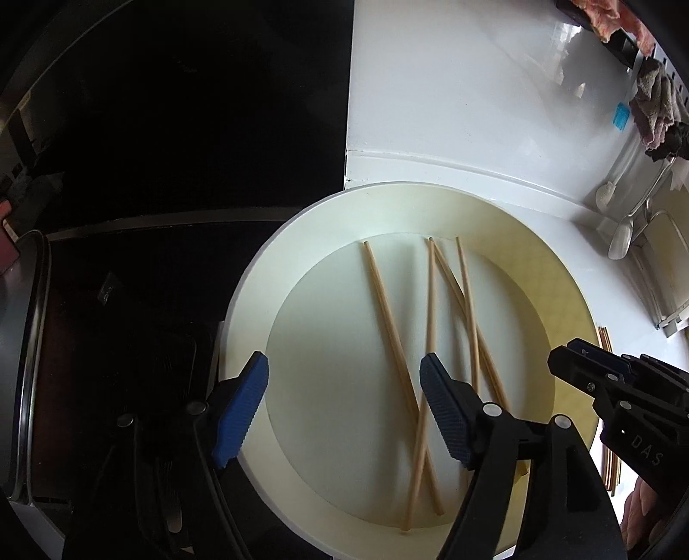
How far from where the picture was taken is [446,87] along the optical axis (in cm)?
22.4

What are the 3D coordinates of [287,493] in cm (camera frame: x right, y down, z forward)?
(-3.2, 11.4, 11.3)

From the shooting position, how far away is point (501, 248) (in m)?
0.230

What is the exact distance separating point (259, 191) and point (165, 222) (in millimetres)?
146

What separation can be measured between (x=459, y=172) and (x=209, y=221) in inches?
13.24

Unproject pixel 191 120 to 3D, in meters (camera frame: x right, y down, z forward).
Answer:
(-0.146, -0.160, 0.184)

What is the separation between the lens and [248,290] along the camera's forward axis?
159 millimetres

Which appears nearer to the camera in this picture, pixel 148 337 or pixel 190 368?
pixel 148 337

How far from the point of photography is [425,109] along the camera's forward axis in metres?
0.254

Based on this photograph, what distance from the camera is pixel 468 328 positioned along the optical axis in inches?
8.14

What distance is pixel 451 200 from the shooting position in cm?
22.2

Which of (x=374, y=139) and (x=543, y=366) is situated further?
(x=374, y=139)

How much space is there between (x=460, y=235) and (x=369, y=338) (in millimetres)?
142

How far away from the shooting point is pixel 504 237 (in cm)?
22.2

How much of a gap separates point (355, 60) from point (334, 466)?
369 mm

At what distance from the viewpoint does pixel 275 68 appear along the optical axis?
0.504 feet

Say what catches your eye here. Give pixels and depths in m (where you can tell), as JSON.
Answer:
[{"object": "lidded pot", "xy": [21, 344]}, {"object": "metal rack", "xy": [671, 275]}, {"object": "round cream basin", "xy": [254, 310], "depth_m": 0.170}, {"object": "black cooktop", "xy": [172, 172], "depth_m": 0.233}]
